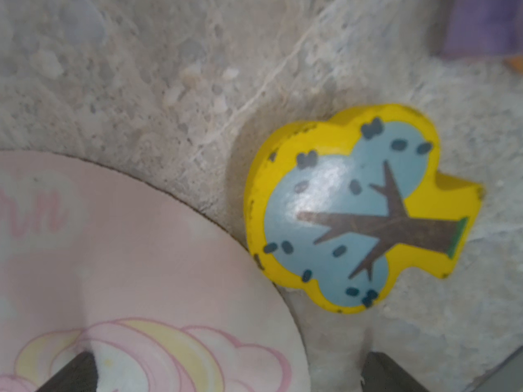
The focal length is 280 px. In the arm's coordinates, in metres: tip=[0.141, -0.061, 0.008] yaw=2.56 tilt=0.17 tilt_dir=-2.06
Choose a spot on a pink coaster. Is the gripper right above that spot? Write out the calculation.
Pink coaster: at (17, 259)
Where the gripper would land: (231, 361)
Error right in the image ≈ -0.066 m
Error up in the image ≈ 0.036 m
Image right, in the arm's axes = (cos(yaw), sin(yaw)) = (cos(2.56), sin(2.56)) = (-0.836, 0.549)
Image up, in the arm's axes = (-sin(yaw), cos(yaw)) = (-0.549, -0.836)
Move = error right · image right + error up · image up = -0.066 · (-0.836, 0.549) + 0.036 · (-0.549, -0.836) = (0.035, -0.066) m
Target = tip + move = (0.141, -0.061) + (0.035, -0.066) = (0.176, -0.127) m
Length of the move = √(0.035² + (-0.066)²) = 0.075 m
Lined up (within 0.02 m)? 0.075 ≥ 0.02, so no
